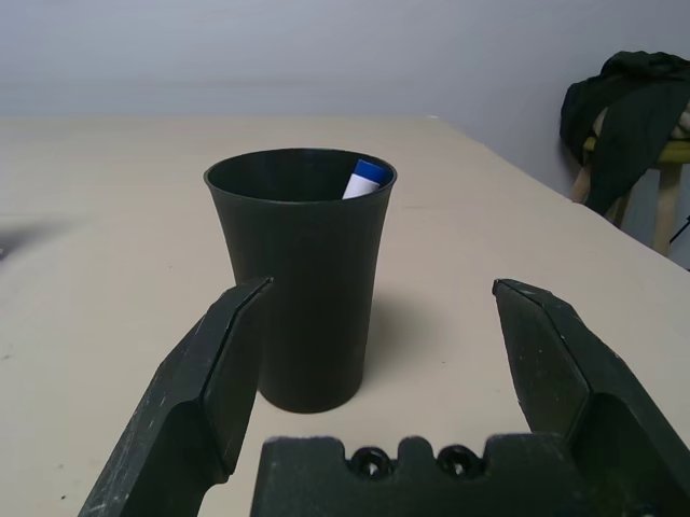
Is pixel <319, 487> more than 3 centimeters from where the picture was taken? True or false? True.
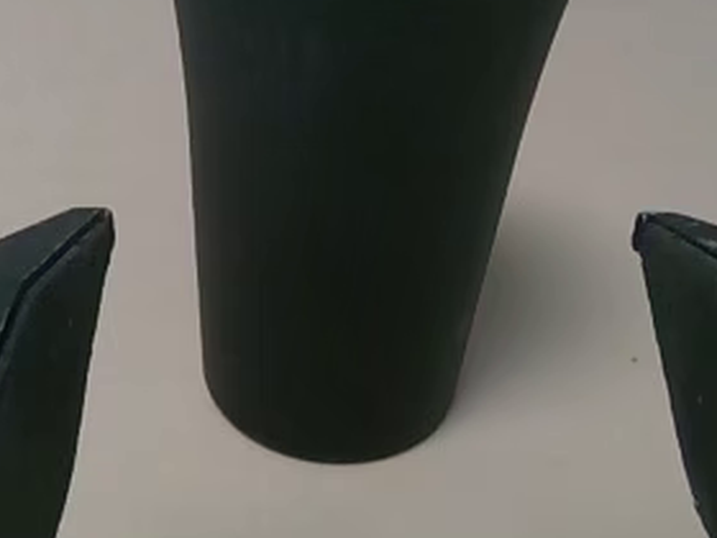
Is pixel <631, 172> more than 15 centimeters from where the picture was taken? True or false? True.
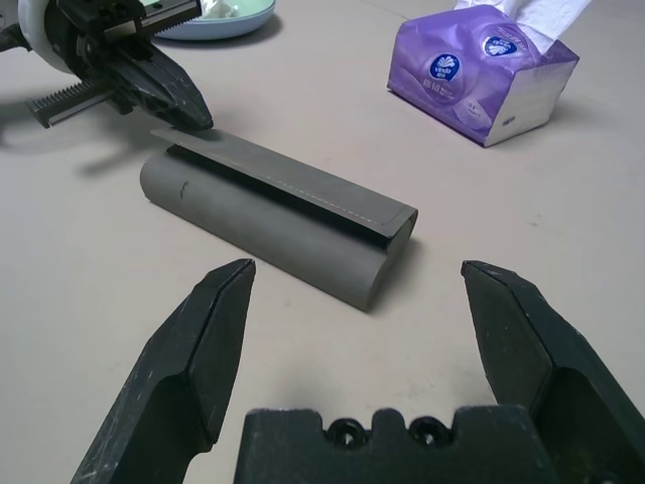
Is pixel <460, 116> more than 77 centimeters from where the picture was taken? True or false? False.
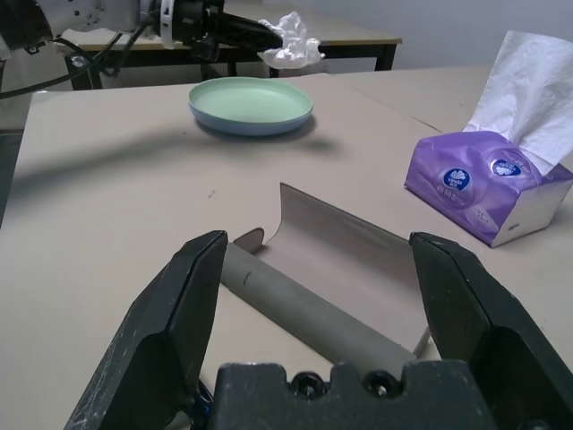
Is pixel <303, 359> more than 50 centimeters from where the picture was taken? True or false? False.
